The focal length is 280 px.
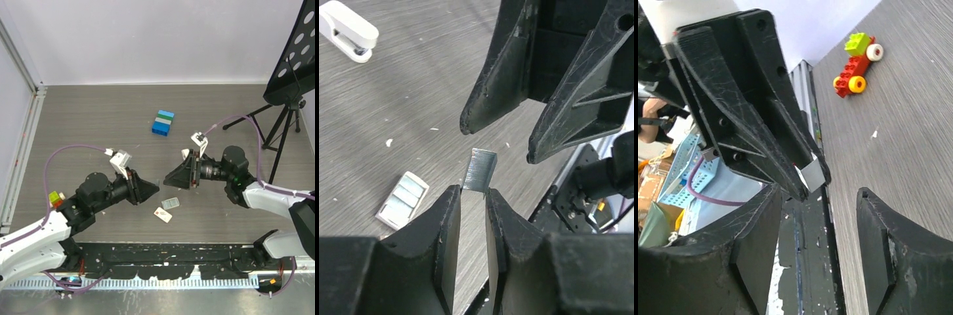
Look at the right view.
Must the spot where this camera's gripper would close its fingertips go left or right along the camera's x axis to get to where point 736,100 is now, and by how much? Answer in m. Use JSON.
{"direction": "left", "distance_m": 0.048}

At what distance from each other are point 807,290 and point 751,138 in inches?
10.23

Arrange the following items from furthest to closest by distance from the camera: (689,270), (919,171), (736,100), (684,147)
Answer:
(684,147)
(919,171)
(736,100)
(689,270)

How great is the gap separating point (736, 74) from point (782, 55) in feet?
0.111

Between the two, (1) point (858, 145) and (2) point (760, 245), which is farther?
(1) point (858, 145)

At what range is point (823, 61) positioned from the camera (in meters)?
0.650

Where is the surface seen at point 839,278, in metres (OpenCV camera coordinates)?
(0.055, 0.149, 0.346)

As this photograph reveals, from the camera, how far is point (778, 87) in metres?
0.194

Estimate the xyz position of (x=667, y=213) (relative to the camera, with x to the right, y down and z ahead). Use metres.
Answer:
(-1.059, 0.467, 2.463)

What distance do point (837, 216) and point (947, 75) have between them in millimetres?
236

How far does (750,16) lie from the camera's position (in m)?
0.187

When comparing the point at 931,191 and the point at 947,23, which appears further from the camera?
the point at 947,23

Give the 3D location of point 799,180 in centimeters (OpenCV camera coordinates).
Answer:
(0.3, 1.4, 17.7)

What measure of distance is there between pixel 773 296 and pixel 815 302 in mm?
88

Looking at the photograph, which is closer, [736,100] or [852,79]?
[736,100]

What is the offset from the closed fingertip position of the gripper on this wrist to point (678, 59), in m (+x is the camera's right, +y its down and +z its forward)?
(-0.088, -0.081, 0.043)

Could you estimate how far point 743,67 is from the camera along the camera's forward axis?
7.94 inches

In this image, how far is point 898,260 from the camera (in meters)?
0.063

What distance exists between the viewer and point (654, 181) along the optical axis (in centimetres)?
337.2

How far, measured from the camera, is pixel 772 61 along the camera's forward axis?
0.638 ft

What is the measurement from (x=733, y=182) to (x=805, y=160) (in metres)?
0.582

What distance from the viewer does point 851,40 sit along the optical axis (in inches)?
19.11

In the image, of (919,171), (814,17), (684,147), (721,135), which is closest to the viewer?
(721,135)

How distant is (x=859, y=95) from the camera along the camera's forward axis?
480 mm

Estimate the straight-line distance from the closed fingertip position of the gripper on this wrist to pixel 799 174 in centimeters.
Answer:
3.3

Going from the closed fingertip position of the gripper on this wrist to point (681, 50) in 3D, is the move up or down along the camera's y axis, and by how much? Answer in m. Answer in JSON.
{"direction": "up", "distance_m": 0.080}

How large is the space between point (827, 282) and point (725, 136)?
0.236 meters
